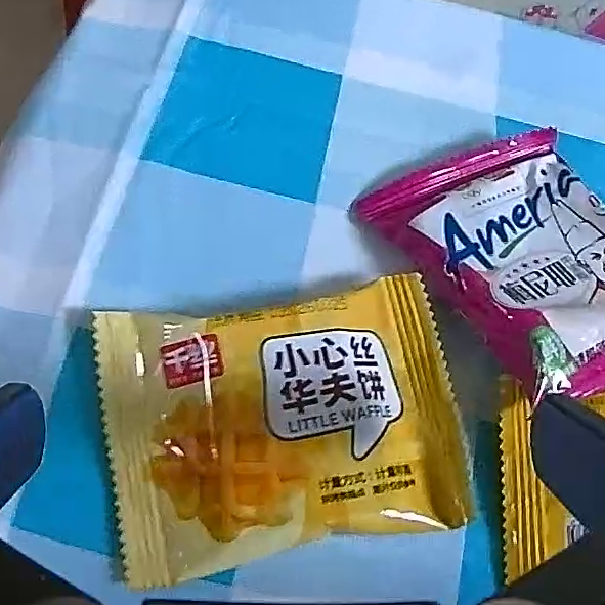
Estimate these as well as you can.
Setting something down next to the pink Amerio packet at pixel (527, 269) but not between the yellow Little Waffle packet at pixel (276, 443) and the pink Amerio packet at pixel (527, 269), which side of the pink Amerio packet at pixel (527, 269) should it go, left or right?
right
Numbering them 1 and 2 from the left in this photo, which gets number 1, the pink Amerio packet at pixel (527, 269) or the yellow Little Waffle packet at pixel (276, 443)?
the yellow Little Waffle packet
